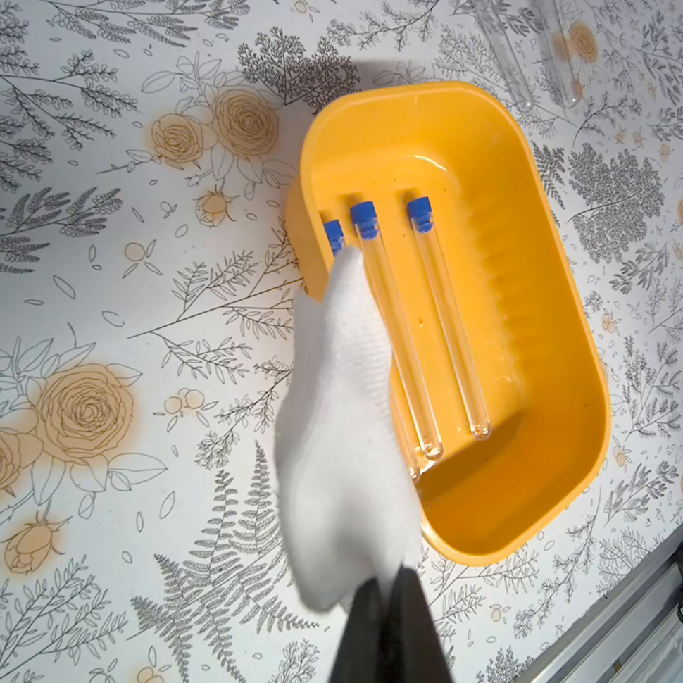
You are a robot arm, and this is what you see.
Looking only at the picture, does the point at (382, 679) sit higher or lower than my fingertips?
lower
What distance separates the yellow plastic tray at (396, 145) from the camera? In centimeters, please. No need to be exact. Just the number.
32
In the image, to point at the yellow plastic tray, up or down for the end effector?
up
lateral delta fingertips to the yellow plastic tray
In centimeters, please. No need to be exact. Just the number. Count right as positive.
1
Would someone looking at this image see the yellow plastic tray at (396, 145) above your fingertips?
yes
